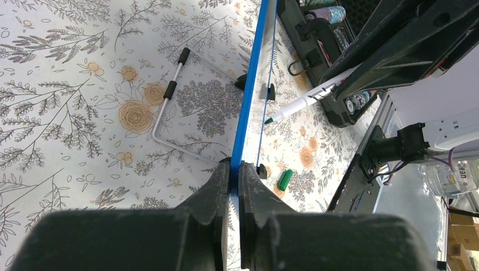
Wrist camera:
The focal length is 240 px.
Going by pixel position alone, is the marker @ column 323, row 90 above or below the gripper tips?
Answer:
above
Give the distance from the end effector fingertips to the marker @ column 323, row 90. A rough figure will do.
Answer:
9 centimeters
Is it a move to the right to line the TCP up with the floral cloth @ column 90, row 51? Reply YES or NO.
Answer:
NO
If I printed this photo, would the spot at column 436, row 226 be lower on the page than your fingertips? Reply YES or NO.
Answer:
YES
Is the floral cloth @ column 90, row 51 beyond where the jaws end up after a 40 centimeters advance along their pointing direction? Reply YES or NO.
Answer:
NO
